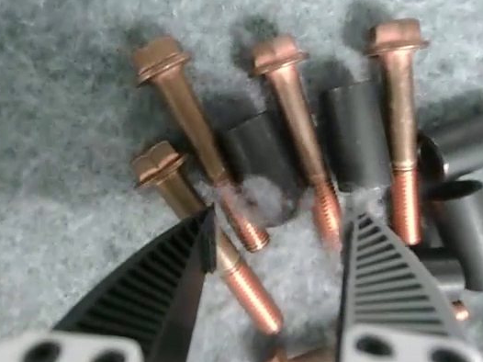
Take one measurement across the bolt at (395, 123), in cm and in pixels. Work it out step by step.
True size ≈ 6.8 cm
Edge pixels: (393, 225), (398, 19)
Size in the image = √((398 − 393)² + (225 − 19)²) = 206 px
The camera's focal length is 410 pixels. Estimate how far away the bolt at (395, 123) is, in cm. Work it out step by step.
Distance = focal length × true size / size in the image = 410 × 6.8 / 206 = 13.5 cm
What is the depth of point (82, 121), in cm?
13.3
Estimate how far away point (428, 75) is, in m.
0.14
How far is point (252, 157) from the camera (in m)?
0.13
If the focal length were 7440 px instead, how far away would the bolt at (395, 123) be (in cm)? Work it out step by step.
Distance = focal length × true size / size in the image = 7440 × 6.8 / 206 = 245.6 cm
